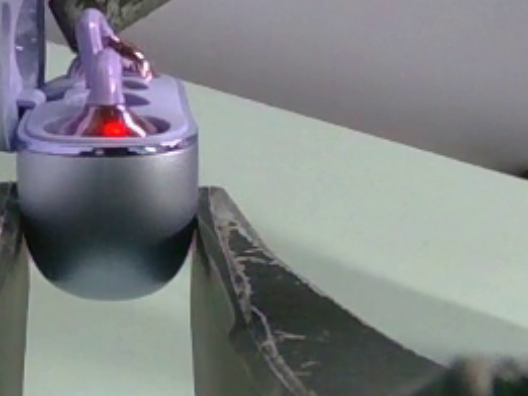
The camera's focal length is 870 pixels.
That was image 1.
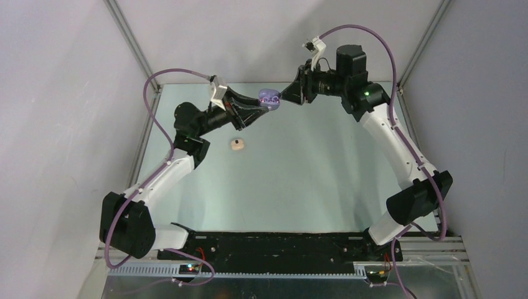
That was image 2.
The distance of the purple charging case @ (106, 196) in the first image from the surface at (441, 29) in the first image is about 29 in.
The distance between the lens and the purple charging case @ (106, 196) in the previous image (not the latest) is 5 in.
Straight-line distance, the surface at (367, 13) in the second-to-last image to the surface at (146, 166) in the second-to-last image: 29 in.
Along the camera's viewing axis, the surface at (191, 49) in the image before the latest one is 35 in out.
